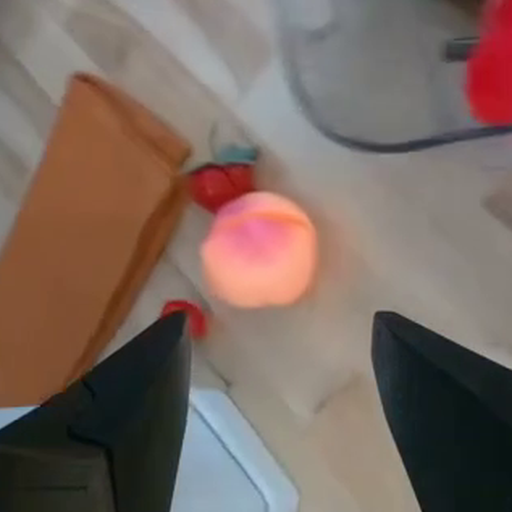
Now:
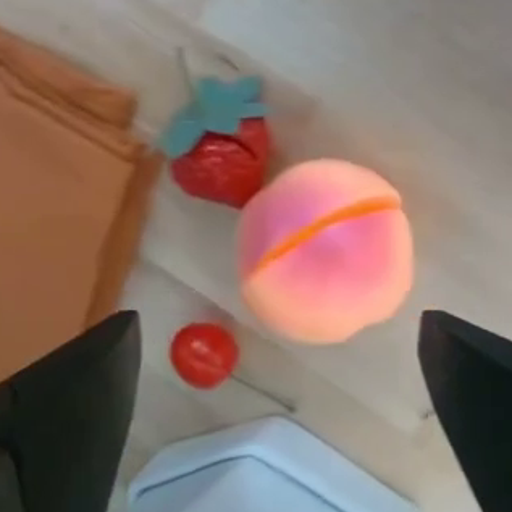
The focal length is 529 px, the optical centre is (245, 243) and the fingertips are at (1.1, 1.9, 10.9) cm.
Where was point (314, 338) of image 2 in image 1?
[233, 300]
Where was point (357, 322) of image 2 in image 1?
[258, 292]
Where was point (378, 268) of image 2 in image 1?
[275, 255]
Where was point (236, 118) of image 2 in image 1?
[231, 162]
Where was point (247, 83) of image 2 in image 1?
[251, 149]
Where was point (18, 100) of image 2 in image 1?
[125, 136]
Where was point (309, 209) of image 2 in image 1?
[243, 208]
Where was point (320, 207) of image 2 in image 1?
[250, 208]
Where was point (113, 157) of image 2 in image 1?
[165, 176]
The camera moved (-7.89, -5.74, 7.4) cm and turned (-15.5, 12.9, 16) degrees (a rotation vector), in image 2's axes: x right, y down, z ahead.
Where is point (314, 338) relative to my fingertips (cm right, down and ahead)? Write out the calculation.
In image 1: (233, 300)
Lens distortion: small
Without the rotation = (233, 300) rotated by (15.5, -12.9, -16) degrees = (108, 175)
Shift in x = 108 - 314 = -206 px
Pixels from centre = 108 - 245 = -137 px
Depth = (focal length * move right - pixels from centre * move ahead) / shift = (529 * (-7.89) - (-137) * 7.4) / (-206) = (-4173.81 - (-1013.8)) / (-206) = -3160.01 / (-206) = 15.3 cm
Right of the camera = (x - centre x) * depth / focal length = (314 - 245) * 15.3 / 529 = 2.0 cm
Down from the camera = (y - centre y) * depth / focal length = (338 - 243) * 15.3 / 529 = 2.7 cm
Offset = (right, down, depth) - fingertips = (2.0, 2.7, 15.3) - (1.1, 1.9, 10.9) = (0.9, 0.8, 4.4) cm
Is that point where the fingertips would close? no
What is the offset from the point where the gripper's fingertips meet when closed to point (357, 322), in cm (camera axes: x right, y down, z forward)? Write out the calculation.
In image 1: (258, 292)
Lens distortion: small
Without the rotation = (258, 292) rotated by (15.5, -12.9, -16) degrees = (131, 160)
Shift in x = 131 - 357 = -226 px
Pixels from centre = 131 - 245 = -114 px
Depth = (focal length * move right - pixels from centre * move ahead) / shift = (529 * (-7.89) - (-114) * 7.4) / (-226) = (-4173.81 - (-843.6)) / (-226) = -3330.21 / (-226) = 14.7 cm
Right of the camera = (x - centre x) * depth / focal length = (357 - 245) * 14.7 / 529 = 3.1 cm
Down from the camera = (y - centre y) * depth / focal length = (322 - 243) * 14.7 / 529 = 2.2 cm
Offset = (right, down, depth) - fingertips = (3.1, 2.2, 14.7) - (1.1, 1.9, 10.9) = (2.0, 0.3, 3.8) cm
Is that point where the fingertips would close? no
